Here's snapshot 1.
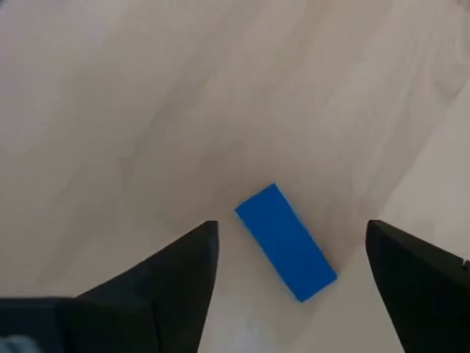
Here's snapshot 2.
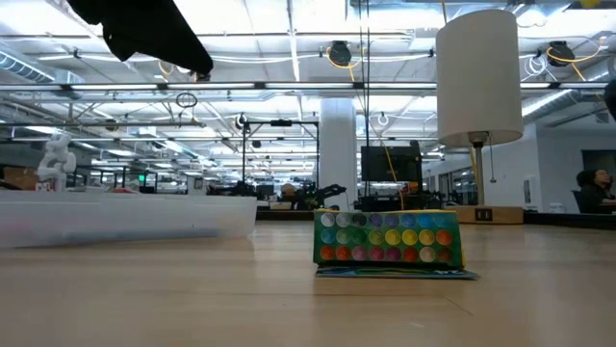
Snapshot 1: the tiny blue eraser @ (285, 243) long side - 47 mm
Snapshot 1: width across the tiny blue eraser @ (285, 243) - 19 mm
